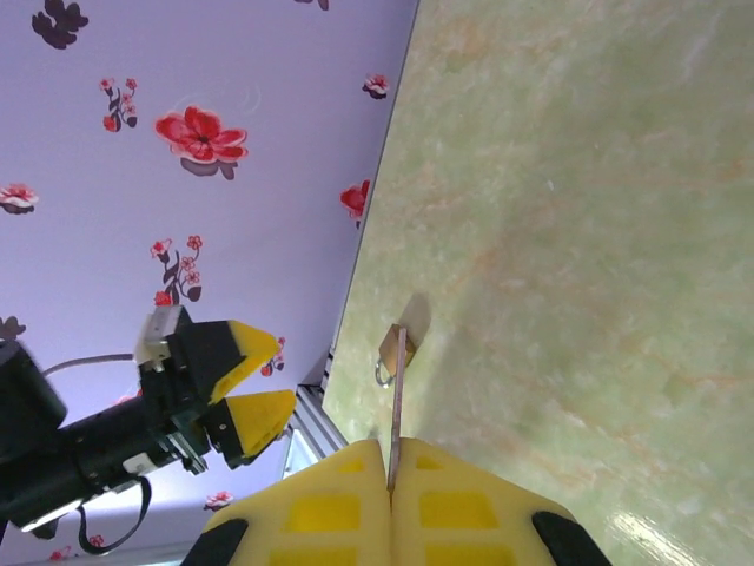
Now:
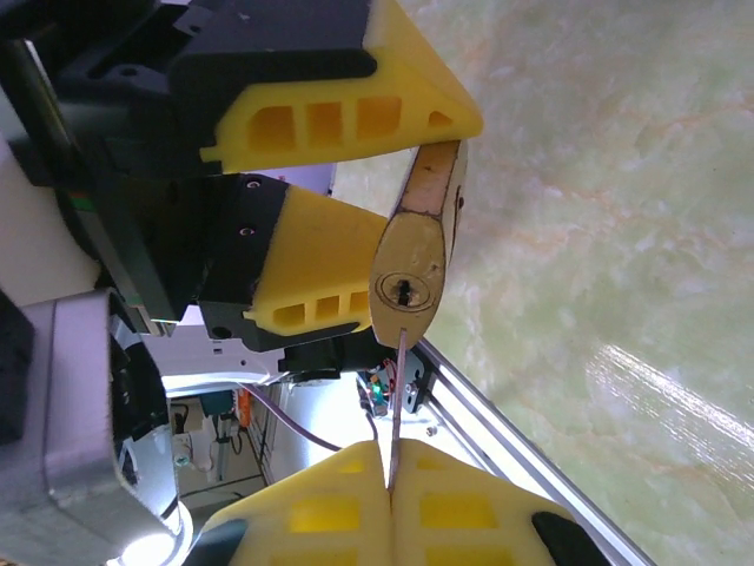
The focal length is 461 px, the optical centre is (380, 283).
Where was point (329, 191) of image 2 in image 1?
[328, 354]
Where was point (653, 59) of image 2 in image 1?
[674, 308]
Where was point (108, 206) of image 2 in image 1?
moved
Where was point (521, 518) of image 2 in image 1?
on the gripper
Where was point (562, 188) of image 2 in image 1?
[585, 418]
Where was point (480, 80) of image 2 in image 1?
[490, 286]
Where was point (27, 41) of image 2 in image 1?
moved
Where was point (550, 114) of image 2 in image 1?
[567, 337]
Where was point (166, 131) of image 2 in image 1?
moved
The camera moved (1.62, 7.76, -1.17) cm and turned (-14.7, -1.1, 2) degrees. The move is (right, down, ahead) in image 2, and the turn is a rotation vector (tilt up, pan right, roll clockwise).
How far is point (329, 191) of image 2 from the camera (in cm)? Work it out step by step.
In image 1: (328, 354)
Lens distortion: small
Without the rotation = (328, 354) rotated by (14.7, 1.1, -2) degrees = (338, 237)
Disparity in y = 237 - 191 = 46 px
Pixels from centre = 237 - 283 = -46 px
Depth = (focal length * move down - pixels from centre * move ahead) / disparity = (461 * 7.76 - (-46) * (-1.17)) / 46 = (3577.36 - 53.82) / 46 = 3523.54 / 46 = 76.6 cm
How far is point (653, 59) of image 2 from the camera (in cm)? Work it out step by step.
In image 1: (674, 308)
Lens distortion: small
Without the rotation = (674, 308) rotated by (14.7, 1.1, -2) degrees = (692, 177)
Disparity in y = 177 - 59 = 118 px
Pixels from centre = 177 - 283 = -106 px
Depth = (focal length * move down - pixels from centre * move ahead) / disparity = (461 * 7.76 - (-106) * (-1.17)) / 118 = (3577.36 - 124.02) / 118 = 3453.34 / 118 = 29.3 cm
